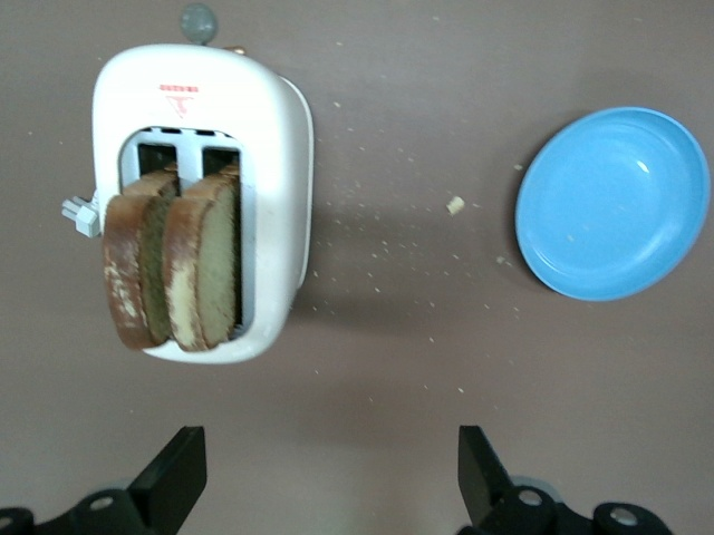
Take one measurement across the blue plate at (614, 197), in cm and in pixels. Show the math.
Real size ~ 20.1 cm
Edges: (613, 108), (613, 299)
Size in the image = 299 - 108 = 191 px
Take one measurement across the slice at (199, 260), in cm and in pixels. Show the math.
Real size ~ 10.3 cm
Edges: (199, 350), (200, 181)
Size in the image = sqrt((200 - 199)**2 + (350 - 181)**2) = 169 px
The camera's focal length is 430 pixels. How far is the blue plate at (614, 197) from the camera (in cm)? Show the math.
Distance = focal length * real size / size in the image = 430 * 20.1 / 191 = 45.3 cm
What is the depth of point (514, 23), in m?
0.406
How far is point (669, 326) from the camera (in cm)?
50.9
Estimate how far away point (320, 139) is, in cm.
43.2
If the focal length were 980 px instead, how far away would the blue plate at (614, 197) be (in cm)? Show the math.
Distance = focal length * real size / size in the image = 980 * 20.1 / 191 = 103.1 cm
